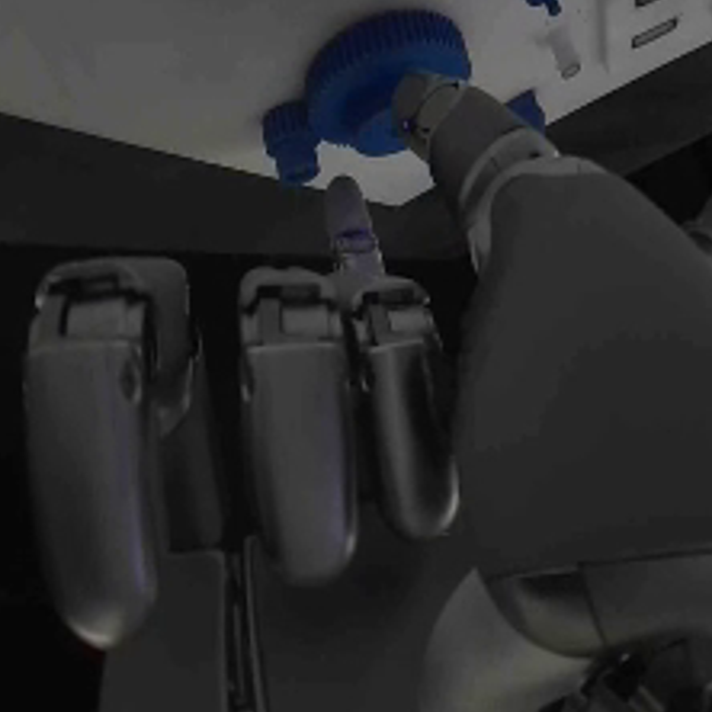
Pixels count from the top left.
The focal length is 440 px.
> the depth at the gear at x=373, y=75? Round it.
It's roughly 13 centimetres from the lens.
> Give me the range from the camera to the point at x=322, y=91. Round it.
Approximately 13 centimetres.
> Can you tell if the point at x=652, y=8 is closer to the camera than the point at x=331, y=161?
Yep.
